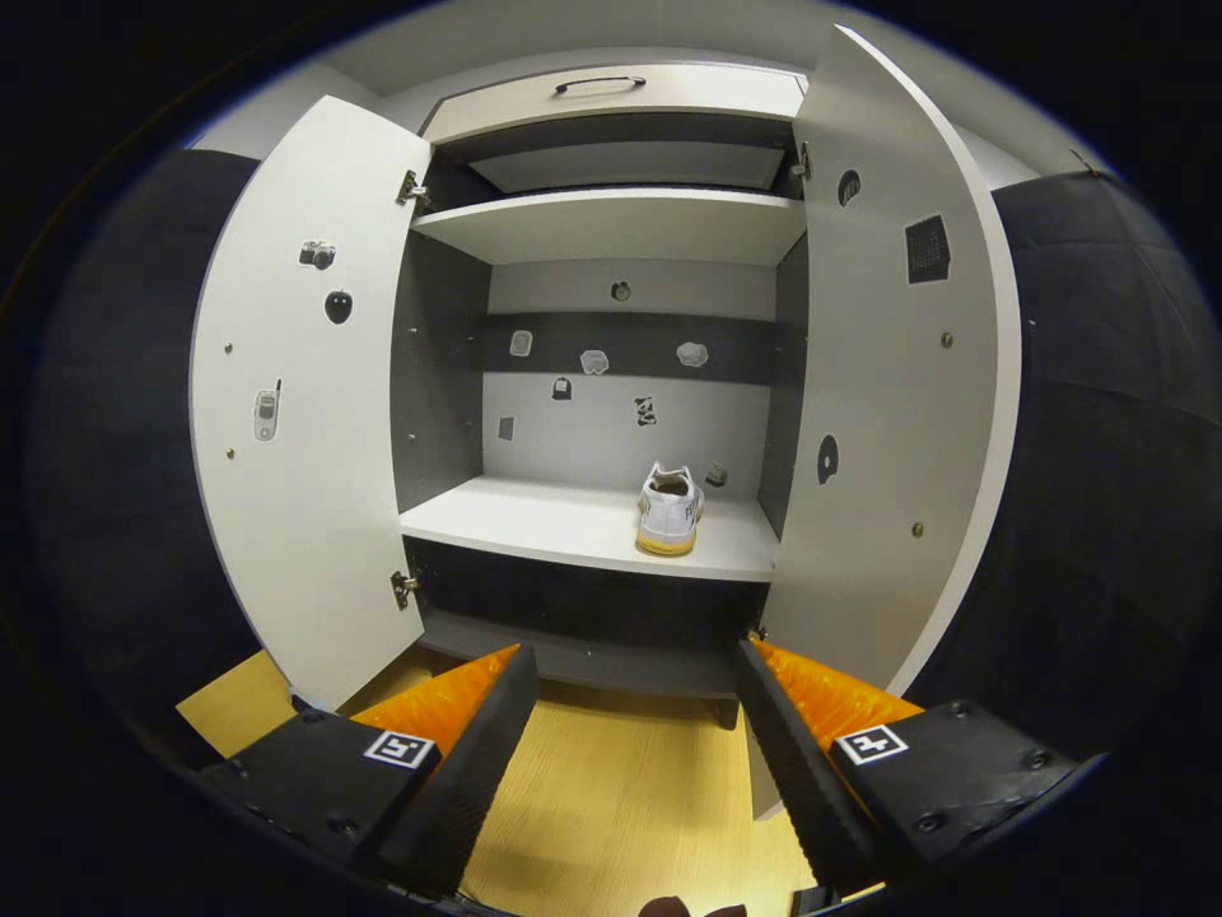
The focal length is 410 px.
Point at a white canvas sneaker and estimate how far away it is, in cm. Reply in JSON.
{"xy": [674, 498], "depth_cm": 45.6}
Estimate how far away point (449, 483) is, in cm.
62.2
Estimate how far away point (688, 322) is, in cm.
63.2
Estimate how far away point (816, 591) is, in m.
0.282
